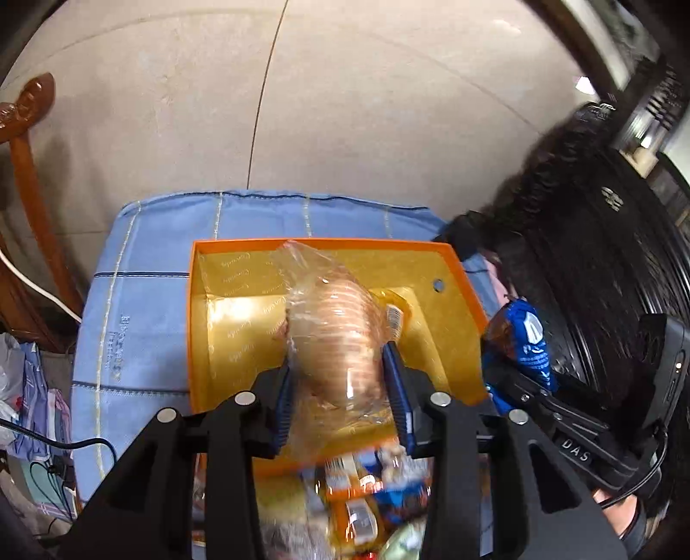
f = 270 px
For this photo, is the point at (x=339, y=377) or the point at (x=192, y=133) closer to the camera? the point at (x=339, y=377)
Work out which of the point at (x=261, y=259) and the point at (x=165, y=170) is closer to the camera. the point at (x=261, y=259)
Need depth of the point at (x=338, y=203) from the camera. I need it in centimeters. about 46.8 cm
